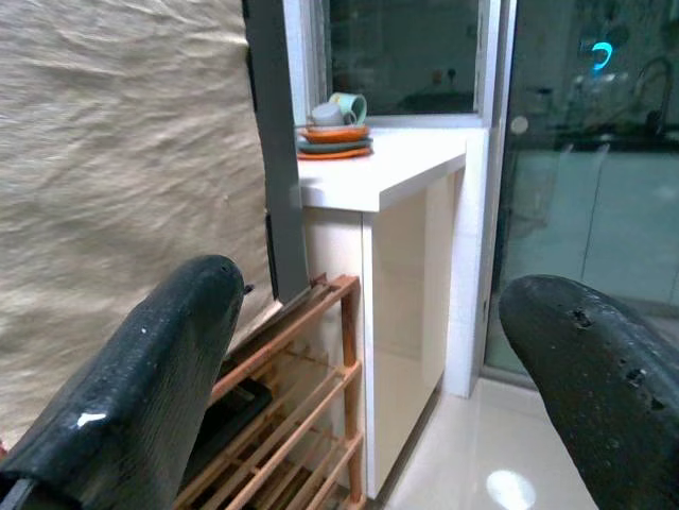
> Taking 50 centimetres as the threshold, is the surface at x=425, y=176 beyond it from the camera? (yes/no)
yes
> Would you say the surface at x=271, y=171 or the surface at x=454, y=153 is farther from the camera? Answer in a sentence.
Comparing the surface at x=454, y=153 and the surface at x=271, y=171, the more distant object is the surface at x=454, y=153.
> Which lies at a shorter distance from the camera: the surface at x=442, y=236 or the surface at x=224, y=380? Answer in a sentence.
For the surface at x=442, y=236 versus the surface at x=224, y=380, closer to the camera is the surface at x=224, y=380.
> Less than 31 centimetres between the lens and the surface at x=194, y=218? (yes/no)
no
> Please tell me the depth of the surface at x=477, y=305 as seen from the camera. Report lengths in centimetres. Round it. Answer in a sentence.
In camera coordinates, the surface at x=477, y=305 has a depth of 111 centimetres.
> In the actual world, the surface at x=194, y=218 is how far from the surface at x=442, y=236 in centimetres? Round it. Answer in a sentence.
The Euclidean distance from the surface at x=194, y=218 to the surface at x=442, y=236 measures 69 centimetres.
